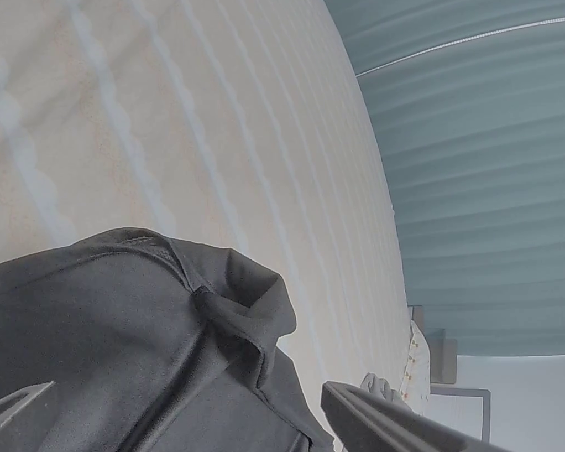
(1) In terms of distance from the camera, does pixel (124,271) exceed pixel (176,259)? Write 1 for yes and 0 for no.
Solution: 0
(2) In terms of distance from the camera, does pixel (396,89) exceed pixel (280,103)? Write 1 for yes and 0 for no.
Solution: 1
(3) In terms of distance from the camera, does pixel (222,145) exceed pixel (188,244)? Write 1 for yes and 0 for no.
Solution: 1
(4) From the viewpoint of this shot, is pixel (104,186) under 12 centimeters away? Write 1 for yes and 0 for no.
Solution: 0
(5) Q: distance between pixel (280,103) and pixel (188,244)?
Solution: Approximately 28.7 centimeters.
